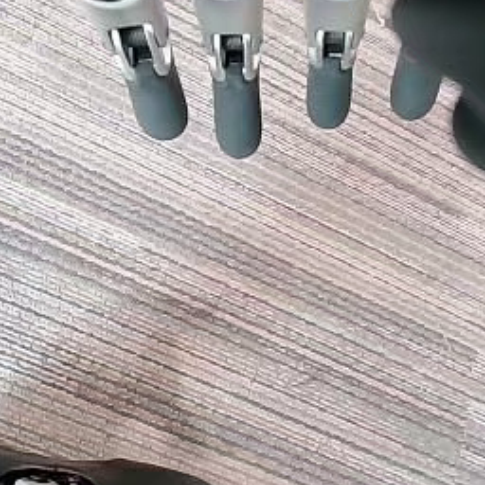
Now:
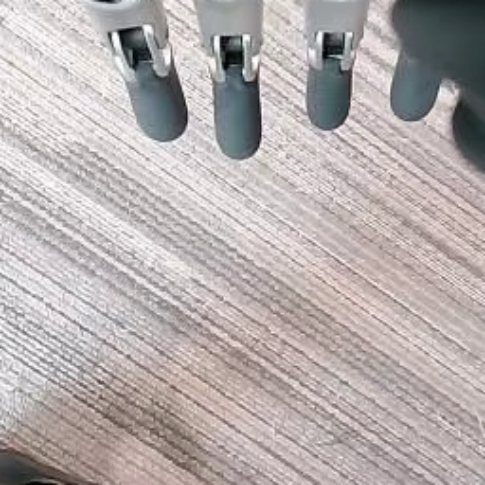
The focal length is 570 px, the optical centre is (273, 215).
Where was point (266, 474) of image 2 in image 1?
[247, 422]
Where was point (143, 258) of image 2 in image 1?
[88, 236]
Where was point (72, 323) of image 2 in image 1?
[26, 311]
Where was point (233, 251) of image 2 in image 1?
[180, 213]
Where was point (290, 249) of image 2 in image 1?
[238, 203]
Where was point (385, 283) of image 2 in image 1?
[336, 220]
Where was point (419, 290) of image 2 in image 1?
[370, 222]
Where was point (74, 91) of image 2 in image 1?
out of view
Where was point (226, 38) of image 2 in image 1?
on the gripper
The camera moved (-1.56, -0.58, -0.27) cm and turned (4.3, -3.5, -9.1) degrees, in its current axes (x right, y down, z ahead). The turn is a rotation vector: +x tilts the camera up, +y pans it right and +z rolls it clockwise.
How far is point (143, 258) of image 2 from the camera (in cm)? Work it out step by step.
Same point in image 1: (88, 236)
Lens distortion: small
Corrected for the turn = (88, 236) rotated by (-4.3, 3.5, 9.1) degrees = (121, 252)
Parallax in x = 121 - 143 = -22 px
Pixels from centre = 121 - 273 = -152 px
Depth = (focal length * move right - pixels from centre * move ahead) / parallax = (570 * (-1.56) - (-152) * (-0.27)) / (-22) = (-889.2 - 41.04) / (-22) = -930.24 / (-22) = 42.3 cm
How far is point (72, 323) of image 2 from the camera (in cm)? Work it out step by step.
Same point in image 1: (26, 311)
Lens distortion: small
Corrected for the turn = (26, 311) rotated by (-4.3, 3.5, 9.1) degrees = (48, 315)
Parallax in x = 48 - 72 = -24 px
Pixels from centre = 48 - 273 = -225 px
Depth = (focal length * move right - pixels from centre * move ahead) / parallax = (570 * (-1.56) - (-225) * (-0.27)) / (-24) = (-889.2 - 60.75) / (-24) = -949.95 / (-24) = 39.6 cm
